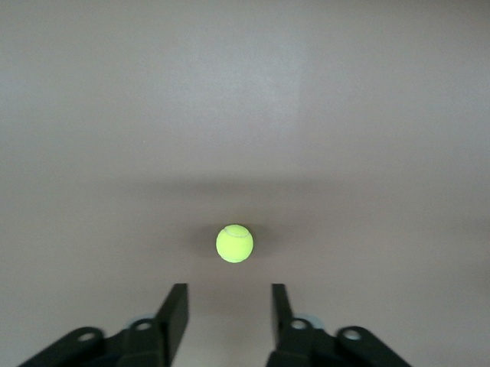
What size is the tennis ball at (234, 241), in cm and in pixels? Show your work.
Real size ≈ 6.0 cm
Edges: (234, 224), (234, 262)
Size in the image = 262 - 224 = 38 px
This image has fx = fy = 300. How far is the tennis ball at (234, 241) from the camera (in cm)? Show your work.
Depth = focal length × real size / size in the image = 300 × 6.0 / 38 = 47.4 cm
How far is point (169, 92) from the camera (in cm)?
48.1
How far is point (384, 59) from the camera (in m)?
0.472
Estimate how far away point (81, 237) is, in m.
0.532
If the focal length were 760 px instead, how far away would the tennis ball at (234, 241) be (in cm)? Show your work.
Depth = focal length × real size / size in the image = 760 × 6.0 / 38 = 120.0 cm
